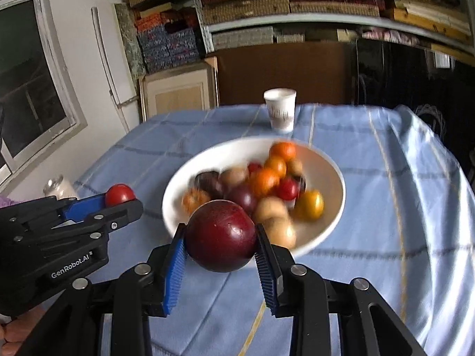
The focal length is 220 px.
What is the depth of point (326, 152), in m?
0.38
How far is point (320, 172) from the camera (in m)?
0.30
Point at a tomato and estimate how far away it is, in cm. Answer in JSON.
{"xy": [119, 194], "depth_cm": 16.7}
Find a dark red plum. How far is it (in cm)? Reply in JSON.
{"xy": [221, 235], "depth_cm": 10.1}
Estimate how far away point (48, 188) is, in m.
0.31
